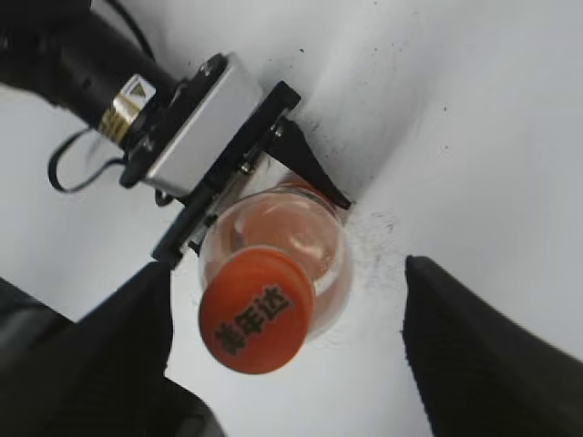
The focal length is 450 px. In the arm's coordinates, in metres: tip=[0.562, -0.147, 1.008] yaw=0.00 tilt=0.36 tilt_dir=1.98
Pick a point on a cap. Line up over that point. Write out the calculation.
Cap: pixel (255, 311)
Spot straight below the gripper: (289, 295)
Gap right in the picture ≈ -0.006 m
Gap up in the picture ≈ 0.000 m
Picture right, in the arm's axes = (cos(yaw), sin(yaw)) = (cos(0.00), sin(0.00)) = (1.000, 0.000)
Picture up, in the arm's axes = (-sin(yaw), cos(yaw)) = (0.000, 1.000)
Move = gap right * picture right + gap up * picture up = -0.006 * (1.000, 0.000) + 0.000 * (0.000, 1.000) = (-0.006, 0.000) m
New position = tip + move = (0.562, -0.147) + (-0.006, 0.000) = (0.556, -0.147) m
Distance to move = sqrt((-0.006)^2 + 0.000^2) = 0.006 m
Already lined up (within 0.02 m)? 0.006 < 0.02, so yes
